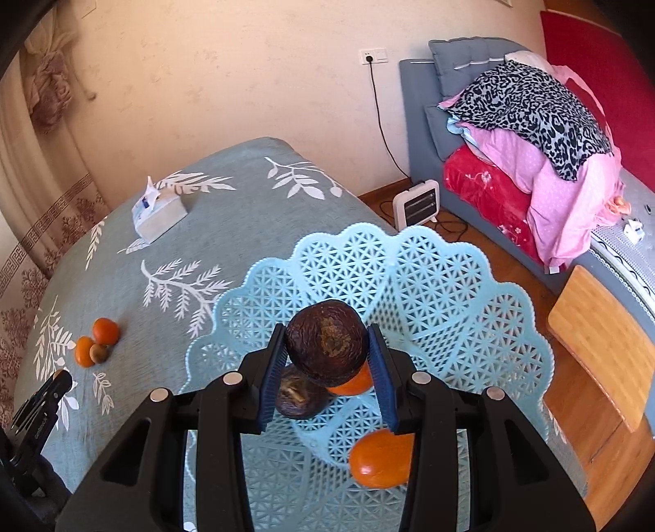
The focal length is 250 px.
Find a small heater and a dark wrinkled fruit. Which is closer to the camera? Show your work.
Small heater: pixel (416, 204), depth: about 120.8 cm
Dark wrinkled fruit: pixel (326, 348), depth: about 10.6 cm
Compare the depths: 10.6 < 120.8
Closer to the camera: dark wrinkled fruit
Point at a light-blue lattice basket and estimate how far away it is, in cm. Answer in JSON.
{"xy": [442, 286], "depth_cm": 15.9}
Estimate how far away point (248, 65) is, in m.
0.814
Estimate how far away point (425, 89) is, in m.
1.064
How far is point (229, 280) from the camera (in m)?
0.261
